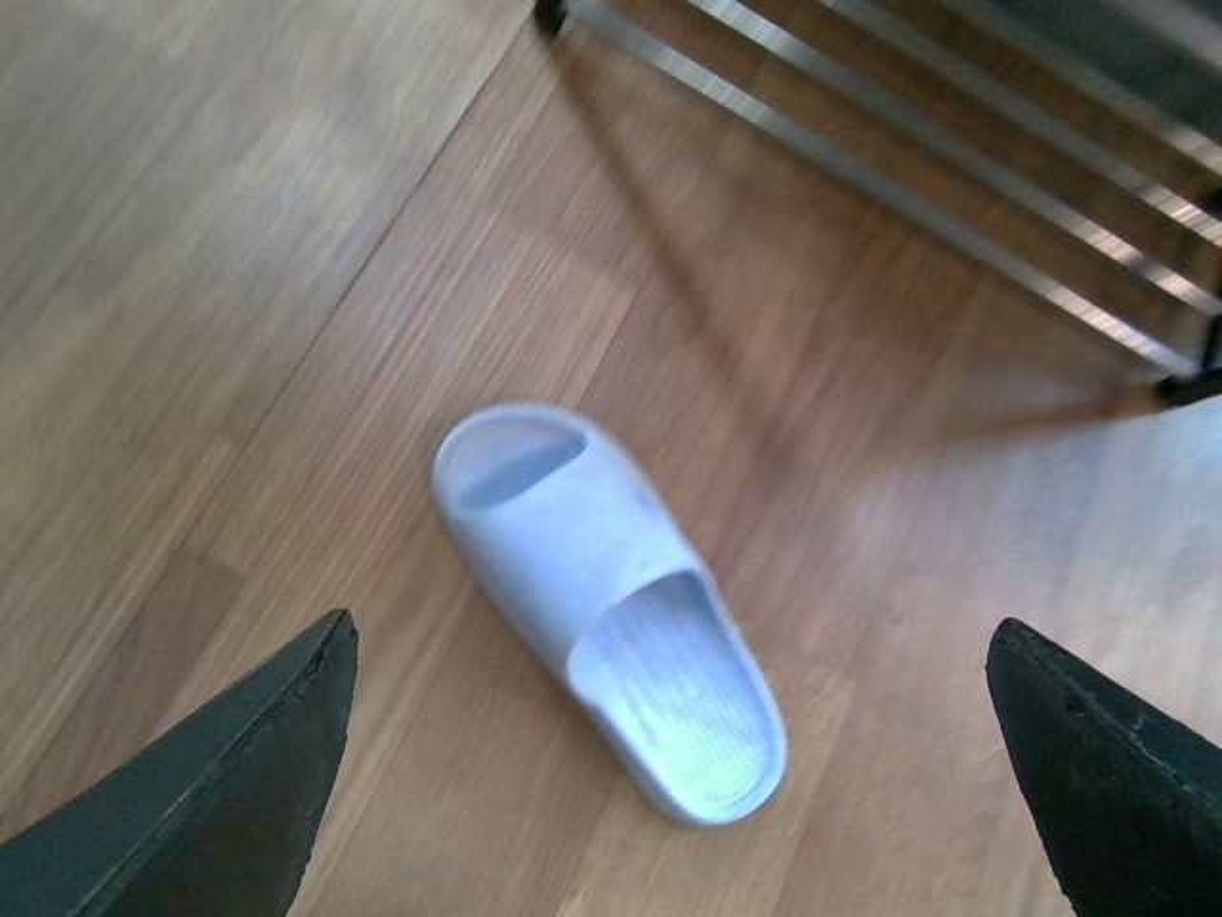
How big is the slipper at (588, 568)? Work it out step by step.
Actual span ≈ 24.0 cm
Endpoints: (483, 410), (750, 810)
Span in the image = sqrt((750 - 483)^2 + (810 - 410)^2) = 481 px
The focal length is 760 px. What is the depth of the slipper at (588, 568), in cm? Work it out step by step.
Depth = focal length * actual span / span in the image = 760 * 24.0 / 481 = 37.9 cm
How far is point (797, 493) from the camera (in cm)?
44.1
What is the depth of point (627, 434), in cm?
42.5
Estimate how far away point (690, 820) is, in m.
0.369
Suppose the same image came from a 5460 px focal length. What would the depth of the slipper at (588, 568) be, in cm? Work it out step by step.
Depth = focal length * actual span / span in the image = 5460 * 24.0 / 481 = 272.4 cm
